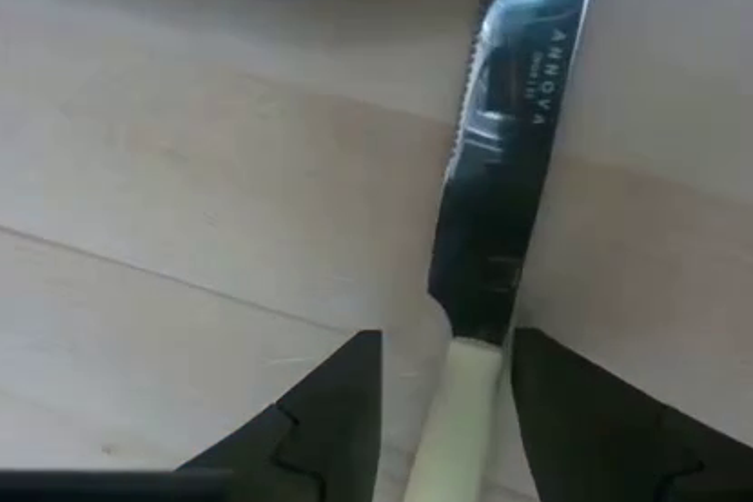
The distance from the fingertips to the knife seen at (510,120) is 4 cm.
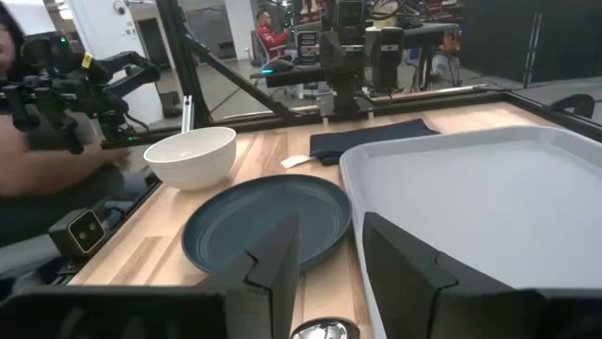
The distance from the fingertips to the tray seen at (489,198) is 35 cm.
